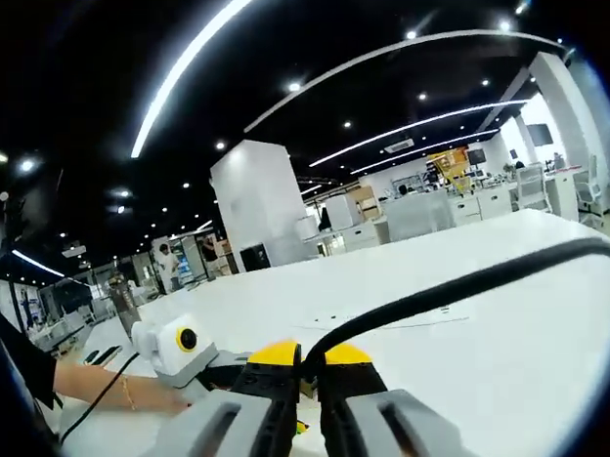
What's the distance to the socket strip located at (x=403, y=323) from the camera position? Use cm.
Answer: 25.3
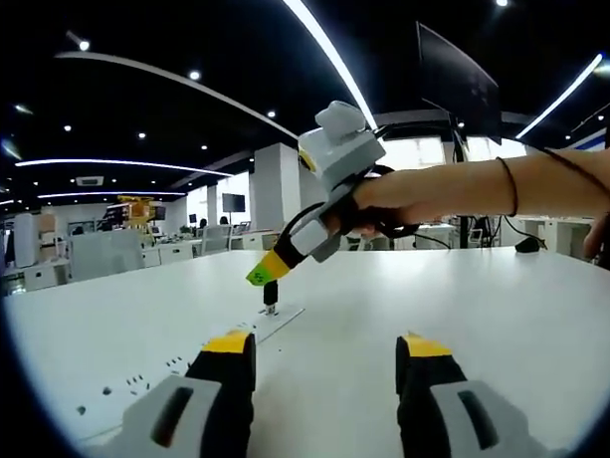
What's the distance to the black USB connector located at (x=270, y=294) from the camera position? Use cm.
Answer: 22.1
